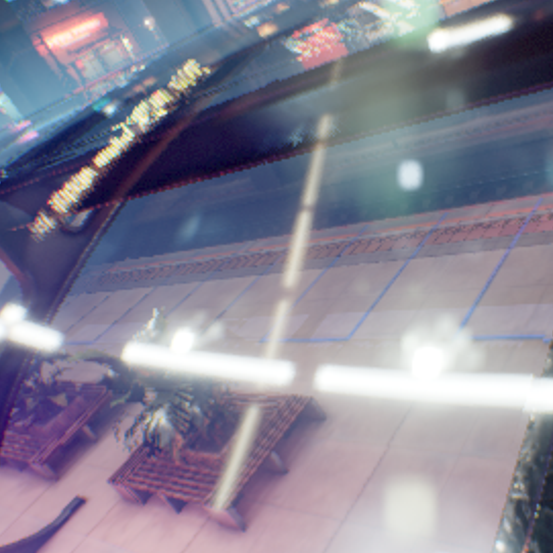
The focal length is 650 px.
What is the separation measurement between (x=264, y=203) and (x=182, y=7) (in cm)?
874

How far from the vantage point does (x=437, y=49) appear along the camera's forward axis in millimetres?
3325

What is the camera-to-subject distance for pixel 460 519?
9.14 m

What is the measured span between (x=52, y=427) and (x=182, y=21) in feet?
54.3

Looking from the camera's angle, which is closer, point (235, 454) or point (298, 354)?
point (235, 454)

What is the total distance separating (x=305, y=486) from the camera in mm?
11686

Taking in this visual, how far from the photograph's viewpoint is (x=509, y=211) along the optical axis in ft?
53.4

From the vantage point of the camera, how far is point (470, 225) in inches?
658

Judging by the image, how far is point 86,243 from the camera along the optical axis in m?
8.16

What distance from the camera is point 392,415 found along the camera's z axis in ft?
39.2

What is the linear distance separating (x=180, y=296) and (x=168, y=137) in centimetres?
1872

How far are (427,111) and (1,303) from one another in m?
28.7

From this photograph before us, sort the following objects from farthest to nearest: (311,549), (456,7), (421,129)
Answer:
1. (421,129)
2. (456,7)
3. (311,549)

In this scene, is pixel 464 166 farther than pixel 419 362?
Yes

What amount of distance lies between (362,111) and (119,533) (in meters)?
12.0

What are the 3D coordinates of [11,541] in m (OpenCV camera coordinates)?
(-5.51, 5.75, 15.70)

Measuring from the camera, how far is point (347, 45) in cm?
2409

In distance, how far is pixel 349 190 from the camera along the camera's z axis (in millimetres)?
26635

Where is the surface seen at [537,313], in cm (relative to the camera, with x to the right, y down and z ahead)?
(513, 72, 1204)

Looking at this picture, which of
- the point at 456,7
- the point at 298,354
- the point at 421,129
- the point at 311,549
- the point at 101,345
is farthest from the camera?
the point at 421,129

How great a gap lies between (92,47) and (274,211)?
35.4m

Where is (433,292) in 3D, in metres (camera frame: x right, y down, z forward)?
(3.71, 0.38, 14.81)

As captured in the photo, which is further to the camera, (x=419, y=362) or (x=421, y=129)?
(x=421, y=129)
